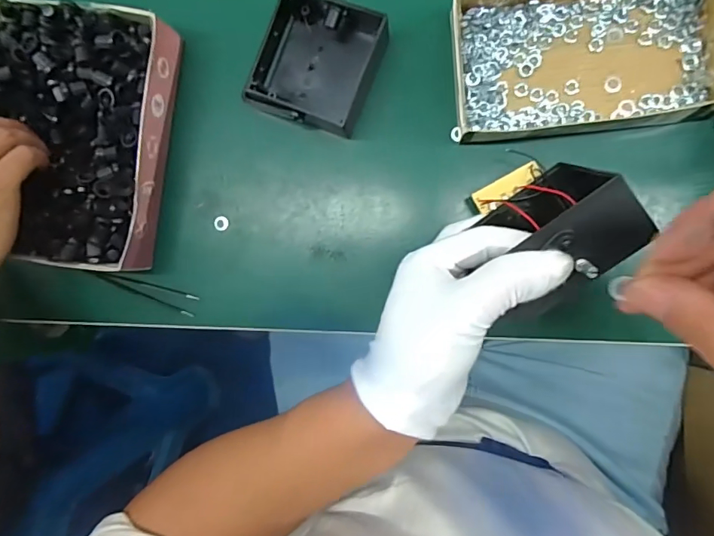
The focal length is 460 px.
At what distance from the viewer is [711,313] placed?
18.9 cm

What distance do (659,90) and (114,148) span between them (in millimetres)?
403

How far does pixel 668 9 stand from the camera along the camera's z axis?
32.5 centimetres

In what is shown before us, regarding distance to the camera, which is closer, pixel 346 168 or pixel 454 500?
pixel 454 500

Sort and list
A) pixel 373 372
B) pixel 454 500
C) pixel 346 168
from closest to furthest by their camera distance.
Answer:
pixel 373 372 → pixel 454 500 → pixel 346 168

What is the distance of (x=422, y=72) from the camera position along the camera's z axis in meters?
0.368

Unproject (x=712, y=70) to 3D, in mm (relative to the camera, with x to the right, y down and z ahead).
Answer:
(239, -135, 313)

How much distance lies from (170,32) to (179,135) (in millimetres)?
79

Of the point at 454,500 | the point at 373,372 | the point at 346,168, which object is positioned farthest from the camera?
the point at 346,168

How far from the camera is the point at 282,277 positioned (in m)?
0.373

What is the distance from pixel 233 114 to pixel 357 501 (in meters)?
0.311

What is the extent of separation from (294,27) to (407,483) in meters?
0.360

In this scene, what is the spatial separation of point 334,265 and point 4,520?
618 millimetres

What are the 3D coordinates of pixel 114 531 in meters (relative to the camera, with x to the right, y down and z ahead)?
(-0.165, 0.176, 0.312)

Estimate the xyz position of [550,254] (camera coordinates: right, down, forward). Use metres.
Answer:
(0.097, -0.008, 0.237)

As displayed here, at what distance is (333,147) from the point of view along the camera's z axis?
0.361m

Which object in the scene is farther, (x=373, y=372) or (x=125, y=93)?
(x=125, y=93)

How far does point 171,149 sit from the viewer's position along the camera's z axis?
372mm

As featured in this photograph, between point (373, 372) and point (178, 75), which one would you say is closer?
point (373, 372)

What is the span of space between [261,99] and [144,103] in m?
0.088

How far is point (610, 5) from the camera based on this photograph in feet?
1.079

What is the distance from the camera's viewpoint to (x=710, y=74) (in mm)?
315

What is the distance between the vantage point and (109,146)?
0.338 m
